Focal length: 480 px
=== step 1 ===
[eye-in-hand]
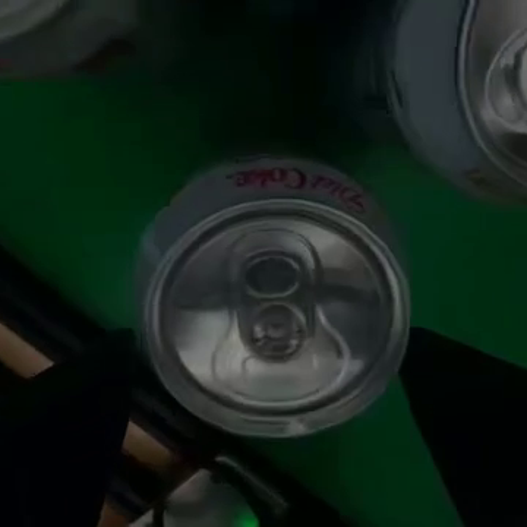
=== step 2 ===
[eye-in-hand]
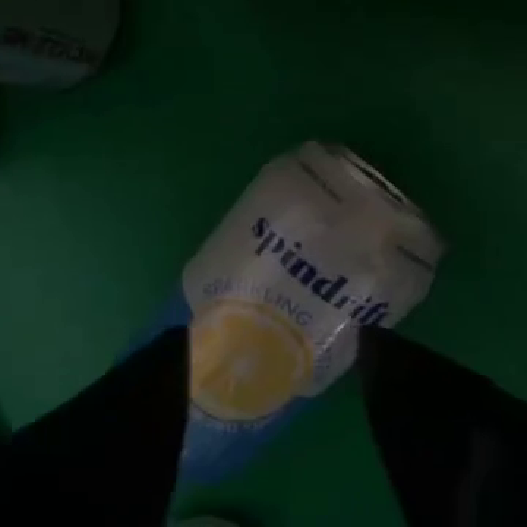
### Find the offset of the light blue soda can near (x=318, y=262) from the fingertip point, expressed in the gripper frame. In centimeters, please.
Right 2 cm, up 1 cm and forward 3 cm.

